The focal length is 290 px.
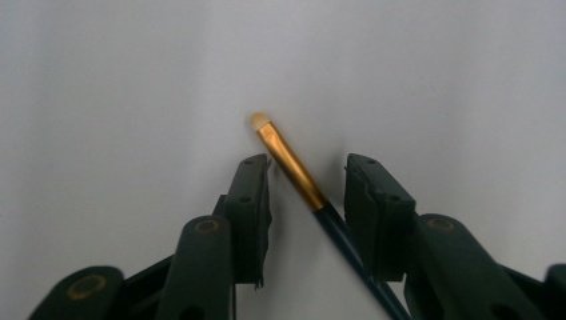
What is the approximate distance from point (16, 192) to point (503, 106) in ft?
0.603

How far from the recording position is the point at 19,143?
0.100 meters

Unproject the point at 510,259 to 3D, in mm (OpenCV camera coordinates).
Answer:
(95, 42, 120)

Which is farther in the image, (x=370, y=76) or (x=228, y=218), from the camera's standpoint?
(x=370, y=76)

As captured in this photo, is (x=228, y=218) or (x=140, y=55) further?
(x=140, y=55)

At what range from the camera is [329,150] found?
109 millimetres

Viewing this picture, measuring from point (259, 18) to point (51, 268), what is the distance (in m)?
0.119

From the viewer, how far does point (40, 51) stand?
0.098 metres

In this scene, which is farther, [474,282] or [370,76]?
[370,76]

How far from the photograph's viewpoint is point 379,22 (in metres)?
0.105

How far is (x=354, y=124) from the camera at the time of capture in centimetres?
10.9

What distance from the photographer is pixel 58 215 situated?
10.4 centimetres

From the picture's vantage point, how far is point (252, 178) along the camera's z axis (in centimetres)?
7.9

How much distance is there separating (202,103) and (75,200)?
5.8cm

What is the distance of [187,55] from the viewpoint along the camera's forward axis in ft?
0.334

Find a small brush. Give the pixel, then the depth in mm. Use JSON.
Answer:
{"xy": [290, 160], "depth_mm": 102}

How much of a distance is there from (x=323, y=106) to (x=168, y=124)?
0.056 meters

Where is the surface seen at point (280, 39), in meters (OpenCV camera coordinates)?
(-0.001, -0.043, 0.104)
